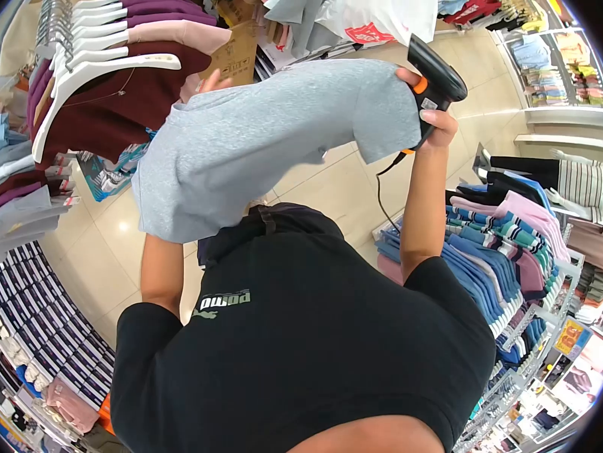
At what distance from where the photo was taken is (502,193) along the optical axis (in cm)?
81.2

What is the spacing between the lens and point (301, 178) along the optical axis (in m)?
1.31

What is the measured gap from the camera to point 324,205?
1.51m

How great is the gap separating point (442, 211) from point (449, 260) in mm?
443

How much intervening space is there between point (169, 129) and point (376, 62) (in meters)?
0.28

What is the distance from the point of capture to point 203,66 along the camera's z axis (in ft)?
1.35

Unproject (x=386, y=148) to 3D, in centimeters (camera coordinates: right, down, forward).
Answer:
(12.4, -11.1, 30.6)

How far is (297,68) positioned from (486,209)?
1065mm

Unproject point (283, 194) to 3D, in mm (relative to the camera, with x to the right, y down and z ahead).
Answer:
(-104, -188, 1345)

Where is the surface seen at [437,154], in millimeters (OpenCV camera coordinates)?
(222, -114, 314)

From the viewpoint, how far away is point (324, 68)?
226mm

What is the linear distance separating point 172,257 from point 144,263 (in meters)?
0.05

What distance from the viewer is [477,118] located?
1.54 m

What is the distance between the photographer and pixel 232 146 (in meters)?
0.26

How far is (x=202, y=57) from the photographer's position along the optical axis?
383 mm

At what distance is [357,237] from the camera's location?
1.53 meters

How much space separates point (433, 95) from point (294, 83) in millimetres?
174
